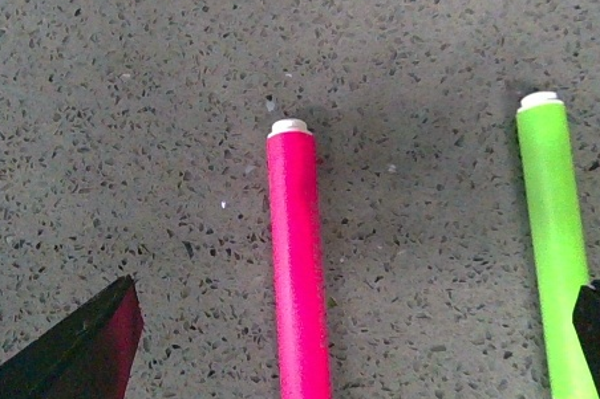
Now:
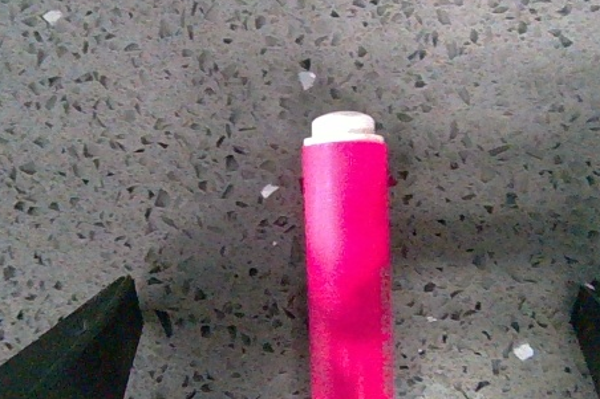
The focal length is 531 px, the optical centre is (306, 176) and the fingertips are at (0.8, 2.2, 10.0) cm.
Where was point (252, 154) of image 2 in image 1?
[239, 148]
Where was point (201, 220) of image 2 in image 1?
[210, 187]
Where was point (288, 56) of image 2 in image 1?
[259, 93]
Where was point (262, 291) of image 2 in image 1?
[246, 227]
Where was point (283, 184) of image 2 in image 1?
[257, 165]
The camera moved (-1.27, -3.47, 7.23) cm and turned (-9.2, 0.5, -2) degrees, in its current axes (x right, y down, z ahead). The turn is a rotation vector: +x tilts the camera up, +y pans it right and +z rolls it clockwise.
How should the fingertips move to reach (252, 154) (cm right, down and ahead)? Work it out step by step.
Same point in image 1: (239, 148)
Lens distortion: small
With the camera's turn undone = (239, 148) rotated by (9.2, -0.5, 2) degrees = (235, 58)
Shift in y = 58 - 154 = -96 px
Pixels from centre = 58 - 176 = -118 px
Depth = (focal length · move down - pixels from centre · move ahead) / shift = (531 · (-3.47) - (-118) · 7.23) / (-96) = (-1842.57 - (-853.14)) / (-96) = -989.43 / (-96) = 10.3 cm
Right of the camera = (x - centre x) · depth / focal length = (252 - 306) · 10.3 / 531 = -1.0 cm
Down from the camera = (y - centre y) · depth / focal length = (154 - 176) · 10.3 / 531 = -0.4 cm
Offset = (right, down, depth) - fingertips = (-1.0, -0.4, 10.3) - (0.8, 2.2, 10.0) = (-1.8, -2.6, 0.3) cm
Between the fingers? no
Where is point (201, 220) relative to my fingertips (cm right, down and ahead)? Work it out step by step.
Same point in image 1: (210, 187)
Lens distortion: small
With the camera's turn undone = (210, 187) rotated by (9.2, -0.5, 2) degrees = (205, 98)
Shift in y = 98 - 220 = -122 px
Pixels from centre = 98 - 176 = -78 px
Depth = (focal length · move down - pixels from centre · move ahead) / shift = (531 · (-3.47) - (-78) · 7.23) / (-122) = (-1842.57 - (-563.94)) / (-122) = -1278.63 / (-122) = 10.5 cm
Right of the camera = (x - centre x) · depth / focal length = (201 - 306) · 10.5 / 531 = -2.1 cm
Down from the camera = (y - centre y) · depth / focal length = (220 - 176) · 10.5 / 531 = 0.9 cm
Offset = (right, down, depth) - fingertips = (-2.1, 0.9, 10.5) - (0.8, 2.2, 10.0) = (-2.9, -1.3, 0.5) cm
Between the fingers? maybe
